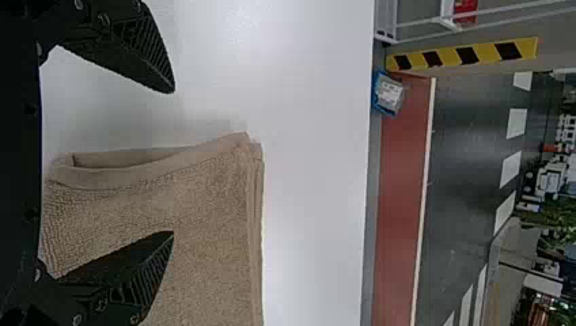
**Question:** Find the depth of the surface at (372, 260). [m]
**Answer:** 2.260

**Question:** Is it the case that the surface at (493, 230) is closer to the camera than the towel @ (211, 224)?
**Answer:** no

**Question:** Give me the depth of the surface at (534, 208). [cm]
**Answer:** 729.3

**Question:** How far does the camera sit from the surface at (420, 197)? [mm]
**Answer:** 2794

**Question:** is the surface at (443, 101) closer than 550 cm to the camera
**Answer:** yes

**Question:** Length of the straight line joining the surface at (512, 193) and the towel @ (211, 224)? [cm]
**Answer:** 855.9

